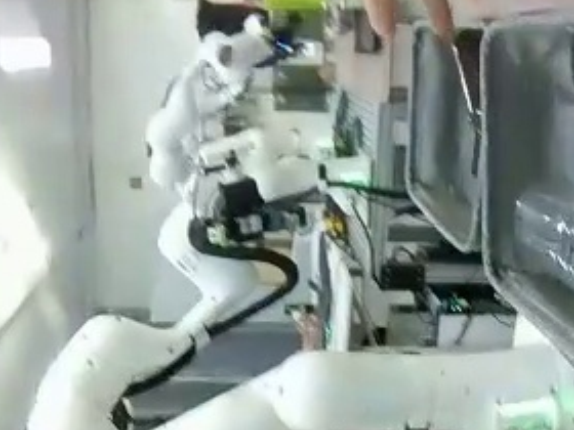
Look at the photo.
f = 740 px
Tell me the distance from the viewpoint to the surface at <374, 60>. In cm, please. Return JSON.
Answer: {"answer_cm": 238.2}
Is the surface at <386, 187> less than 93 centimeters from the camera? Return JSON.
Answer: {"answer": false}
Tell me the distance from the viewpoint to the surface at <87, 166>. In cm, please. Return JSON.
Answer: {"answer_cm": 569.1}
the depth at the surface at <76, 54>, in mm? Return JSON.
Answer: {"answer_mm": 5586}
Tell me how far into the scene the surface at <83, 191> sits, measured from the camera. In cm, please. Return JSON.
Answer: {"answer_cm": 563.4}
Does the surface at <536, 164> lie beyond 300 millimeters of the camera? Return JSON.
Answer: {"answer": true}
